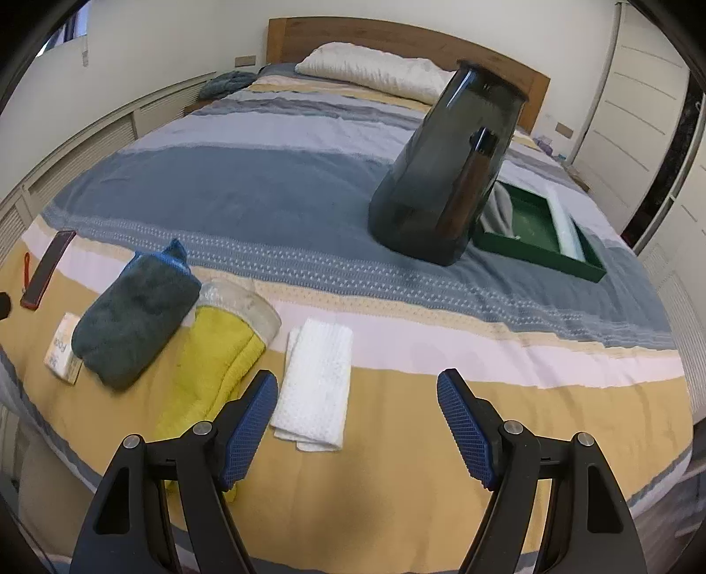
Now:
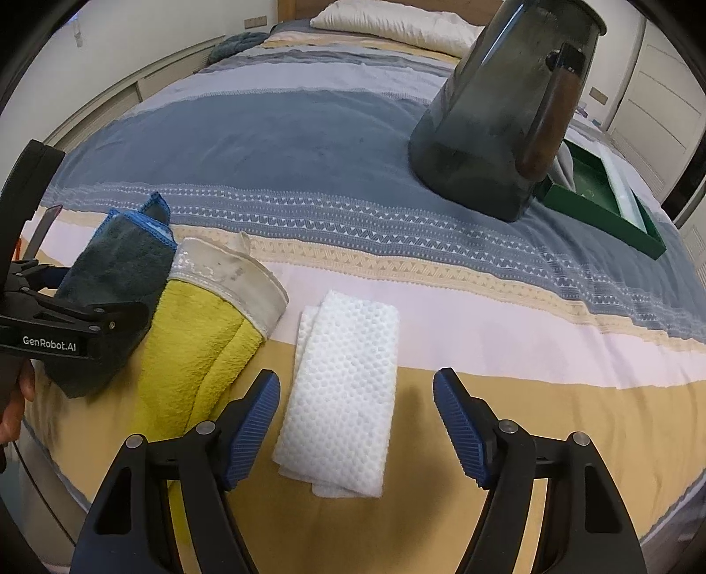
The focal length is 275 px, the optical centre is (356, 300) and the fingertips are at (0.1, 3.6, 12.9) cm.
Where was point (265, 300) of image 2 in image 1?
[268, 322]
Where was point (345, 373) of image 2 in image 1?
[317, 369]
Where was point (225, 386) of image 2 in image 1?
[240, 376]
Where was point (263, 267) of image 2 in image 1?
[267, 302]
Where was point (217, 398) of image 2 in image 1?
[234, 385]
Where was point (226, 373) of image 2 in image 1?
[241, 368]
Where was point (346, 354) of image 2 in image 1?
[318, 357]
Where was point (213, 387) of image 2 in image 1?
[234, 376]
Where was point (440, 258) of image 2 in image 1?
[383, 296]
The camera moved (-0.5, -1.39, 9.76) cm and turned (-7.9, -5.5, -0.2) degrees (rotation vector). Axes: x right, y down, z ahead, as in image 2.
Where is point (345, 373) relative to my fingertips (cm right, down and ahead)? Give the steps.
Same point in image 1: (317, 369)
Lens distortion: small
With the camera's turn undone = (317, 369) rotated by (7.9, 5.5, 0.2) degrees = (344, 329)
Shift in y = 329 - 373 = -44 px
Pixels from centre = 329 - 300 = 29 px
Depth = (focal length * move down - pixels from centre * move ahead) / shift = (275 * (-1.39) - 29 * 9.76) / (-44) = (-382.25 - 283.04) / (-44) = -665.29 / (-44) = 15.1 cm
Right of the camera = (x - centre x) * depth / focal length = (345 - 356) * 15.1 / 275 = -0.6 cm
Down from the camera = (y - centre y) * depth / focal length = (373 - 300) * 15.1 / 275 = 4.0 cm
Offset = (right, down, depth) - fingertips = (-0.6, 4.0, 15.1) - (0.1, 3.6, 12.9) = (-0.7, 0.4, 2.2) cm
Would the fingertips close on that exact spot? no
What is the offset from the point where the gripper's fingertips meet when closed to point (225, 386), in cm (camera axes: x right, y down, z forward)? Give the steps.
Same point in image 1: (240, 376)
Lens distortion: large, but it has little effect on this depth
With the camera's turn undone = (240, 376) rotated by (7.9, 5.5, 0.2) degrees = (272, 334)
Shift in y = 334 - 386 = -52 px
Pixels from centre = 334 - 300 = 34 px
Depth = (focal length * move down - pixels from centre * move ahead) / shift = (275 * (-1.39) - 34 * 9.76) / (-52) = (-382.25 - 331.84) / (-52) = -714.09 / (-52) = 13.7 cm
Right of the camera ≈ -7.4 cm
Down from the camera ≈ 4.8 cm
Offset = (right, down, depth) - fingertips = (-7.4, 4.8, 13.7) - (0.1, 3.6, 12.9) = (-7.5, 1.2, 0.8) cm
Would the fingertips close on that exact spot? no
